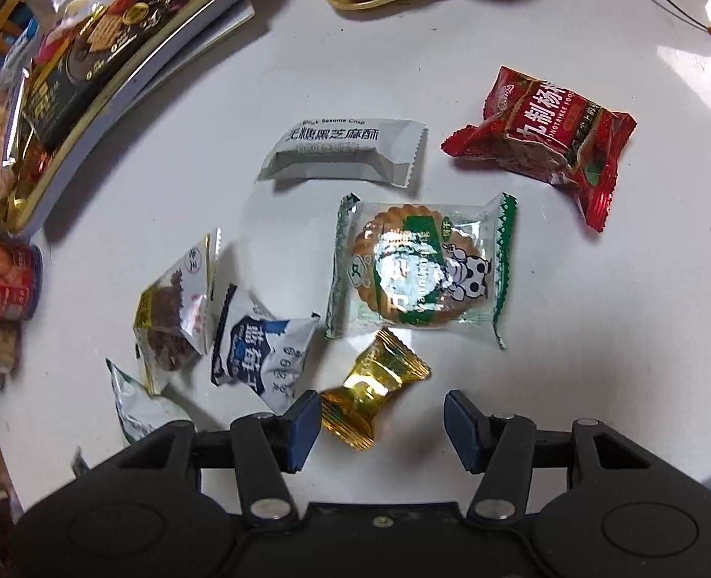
So is the gold foil candy at column 371, row 393 further from the camera than 10 cm, would you say?
Yes
depth check: pixel column 310, row 201 vs the biscuit packet at column 422, row 268, which is farther
pixel column 310, row 201
How far is pixel column 663, row 213 from me, looking through this camera? Give it in centimeters.
14.2
